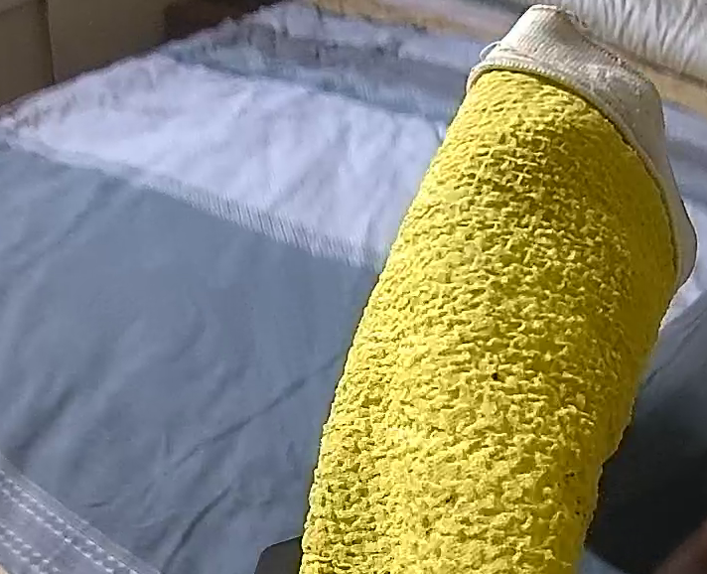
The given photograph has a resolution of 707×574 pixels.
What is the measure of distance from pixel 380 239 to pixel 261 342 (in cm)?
15.7

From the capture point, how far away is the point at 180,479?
0.315 m

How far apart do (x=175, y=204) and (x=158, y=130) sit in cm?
17.5

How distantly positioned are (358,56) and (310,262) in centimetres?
58.6

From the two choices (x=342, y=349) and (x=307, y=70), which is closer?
(x=342, y=349)

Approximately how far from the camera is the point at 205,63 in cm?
86.9

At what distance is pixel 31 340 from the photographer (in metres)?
0.388

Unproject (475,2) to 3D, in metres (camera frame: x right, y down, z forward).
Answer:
(0.237, -0.581, 1.142)

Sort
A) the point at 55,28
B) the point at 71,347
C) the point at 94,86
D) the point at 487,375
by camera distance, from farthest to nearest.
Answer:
1. the point at 55,28
2. the point at 94,86
3. the point at 71,347
4. the point at 487,375

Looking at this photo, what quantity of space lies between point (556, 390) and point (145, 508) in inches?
11.00

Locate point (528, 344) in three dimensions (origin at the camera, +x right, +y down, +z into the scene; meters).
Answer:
(0.023, 0.007, 0.079)

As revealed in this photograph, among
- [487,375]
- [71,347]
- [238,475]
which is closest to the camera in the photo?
[487,375]

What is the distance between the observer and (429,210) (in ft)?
0.315

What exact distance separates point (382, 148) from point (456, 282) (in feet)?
1.955

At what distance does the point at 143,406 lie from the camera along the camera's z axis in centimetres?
35.2

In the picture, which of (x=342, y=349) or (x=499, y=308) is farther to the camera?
(x=342, y=349)

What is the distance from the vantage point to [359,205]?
55.9 cm

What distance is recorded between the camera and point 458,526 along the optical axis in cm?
6.8

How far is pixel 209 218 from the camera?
1.708 ft

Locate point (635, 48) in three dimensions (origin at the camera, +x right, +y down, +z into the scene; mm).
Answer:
(515, -457, 1007)

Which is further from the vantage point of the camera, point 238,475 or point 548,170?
point 238,475

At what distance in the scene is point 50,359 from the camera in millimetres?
374

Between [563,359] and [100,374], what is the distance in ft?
1.145
